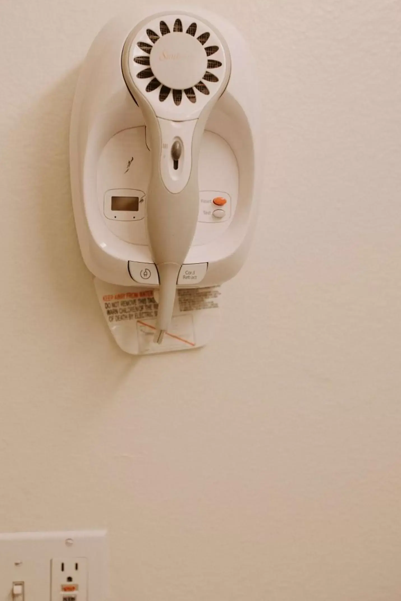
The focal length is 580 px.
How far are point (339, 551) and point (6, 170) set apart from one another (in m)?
0.66

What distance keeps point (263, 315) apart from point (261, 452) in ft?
0.59

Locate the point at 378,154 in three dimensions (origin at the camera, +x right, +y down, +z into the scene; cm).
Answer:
(23, -19, 76)

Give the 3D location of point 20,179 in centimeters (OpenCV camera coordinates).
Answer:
(-22, -15, 69)

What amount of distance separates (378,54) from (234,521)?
2.09 feet

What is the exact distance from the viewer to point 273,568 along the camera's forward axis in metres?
0.78

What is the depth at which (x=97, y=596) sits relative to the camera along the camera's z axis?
0.73 m

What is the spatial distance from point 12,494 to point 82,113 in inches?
18.4

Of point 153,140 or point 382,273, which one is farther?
point 382,273

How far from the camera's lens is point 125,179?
2.12ft

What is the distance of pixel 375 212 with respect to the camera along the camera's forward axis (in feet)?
2.53

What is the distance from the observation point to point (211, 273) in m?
0.65

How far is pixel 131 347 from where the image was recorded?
0.71 m

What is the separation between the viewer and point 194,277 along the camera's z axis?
2.12 feet

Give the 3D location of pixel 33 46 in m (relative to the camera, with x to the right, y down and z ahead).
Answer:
(-0.20, -0.31, 0.68)

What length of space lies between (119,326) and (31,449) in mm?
188

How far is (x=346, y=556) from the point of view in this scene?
0.80 metres

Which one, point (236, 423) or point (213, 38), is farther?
point (236, 423)

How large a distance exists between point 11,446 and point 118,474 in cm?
14

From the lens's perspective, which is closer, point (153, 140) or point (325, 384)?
point (153, 140)

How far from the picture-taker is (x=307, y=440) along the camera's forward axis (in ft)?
2.54
